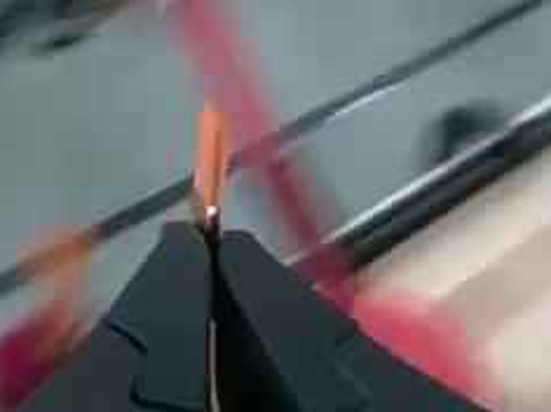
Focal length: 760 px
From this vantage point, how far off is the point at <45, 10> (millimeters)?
around 2989 millimeters
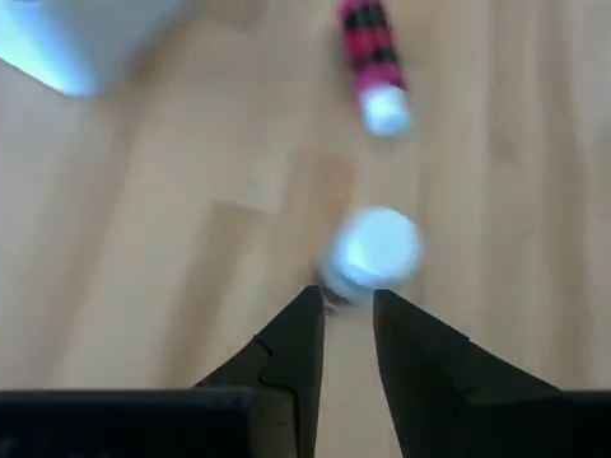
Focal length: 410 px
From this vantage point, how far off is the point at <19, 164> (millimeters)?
around 237 millimeters
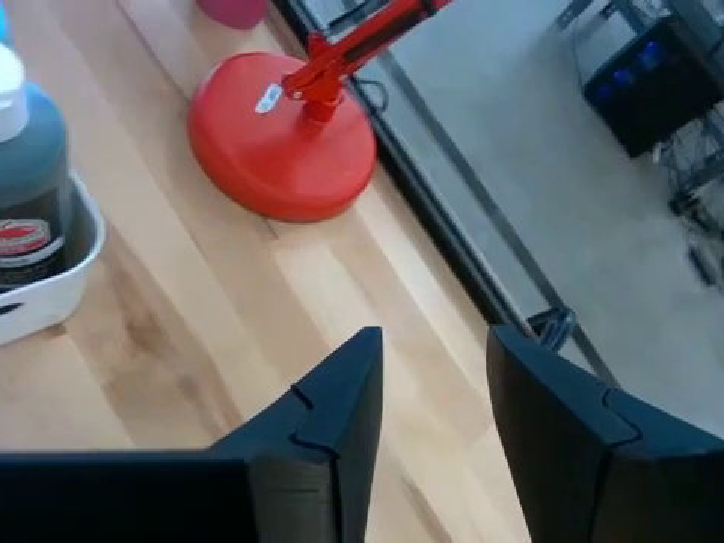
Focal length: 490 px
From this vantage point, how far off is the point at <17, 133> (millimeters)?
around 171 millimeters
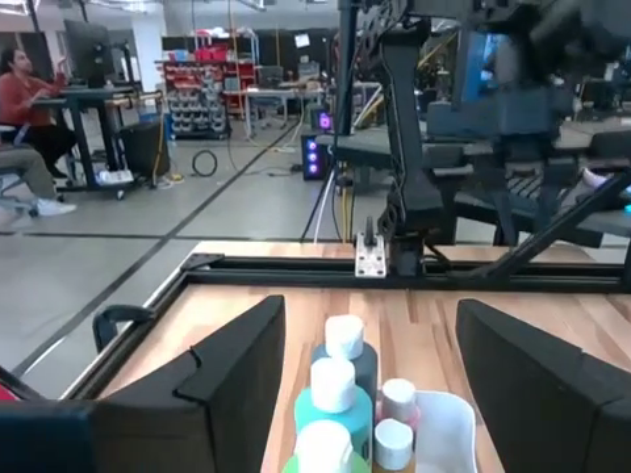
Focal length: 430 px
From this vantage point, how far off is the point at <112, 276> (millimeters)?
around 2566 millimeters
